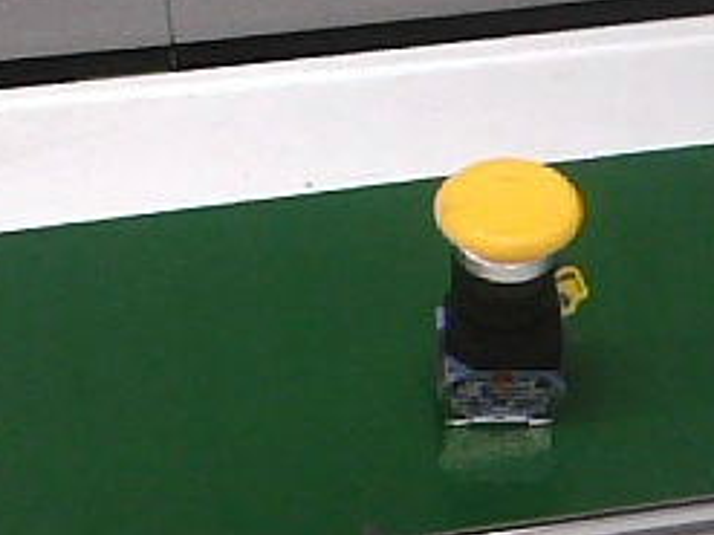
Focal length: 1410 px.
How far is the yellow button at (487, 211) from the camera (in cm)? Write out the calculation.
Physical size ≈ 3.8 cm
Opposite edges: (437, 211), (582, 211)
Size in the image = 582 − 437 = 145 px
Depth = focal length × physical size / size in the image = 1410 × 3.8 / 145 = 37.0 cm
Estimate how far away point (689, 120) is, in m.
0.618
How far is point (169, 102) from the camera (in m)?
0.637
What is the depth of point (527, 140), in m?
0.612
